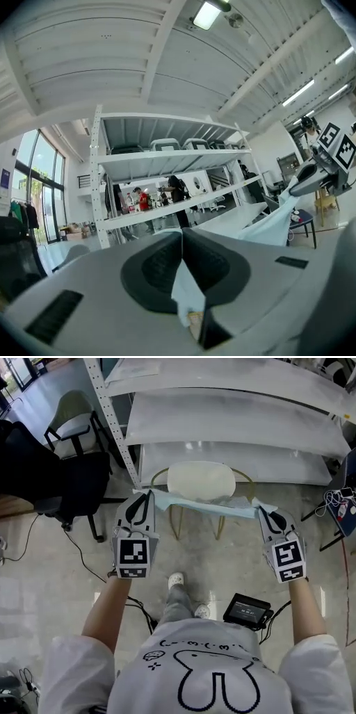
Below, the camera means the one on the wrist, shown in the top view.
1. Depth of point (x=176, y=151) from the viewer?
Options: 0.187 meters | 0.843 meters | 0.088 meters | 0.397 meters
0.843 meters
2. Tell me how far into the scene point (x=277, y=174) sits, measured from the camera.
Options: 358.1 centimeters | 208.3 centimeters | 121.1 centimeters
358.1 centimeters
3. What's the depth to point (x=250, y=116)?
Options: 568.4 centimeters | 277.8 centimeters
277.8 centimeters
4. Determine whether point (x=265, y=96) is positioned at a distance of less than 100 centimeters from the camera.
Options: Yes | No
No
